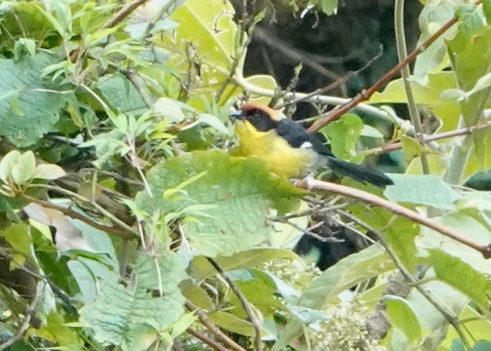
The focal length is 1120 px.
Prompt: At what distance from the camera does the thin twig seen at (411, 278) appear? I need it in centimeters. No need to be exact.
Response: 99

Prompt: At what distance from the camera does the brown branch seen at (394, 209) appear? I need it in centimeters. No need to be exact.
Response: 89

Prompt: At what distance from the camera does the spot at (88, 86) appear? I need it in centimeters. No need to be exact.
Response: 89

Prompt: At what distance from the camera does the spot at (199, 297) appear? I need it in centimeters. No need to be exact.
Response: 96

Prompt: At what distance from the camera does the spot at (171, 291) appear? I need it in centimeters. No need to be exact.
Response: 79

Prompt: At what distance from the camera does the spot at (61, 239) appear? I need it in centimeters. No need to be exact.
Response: 91

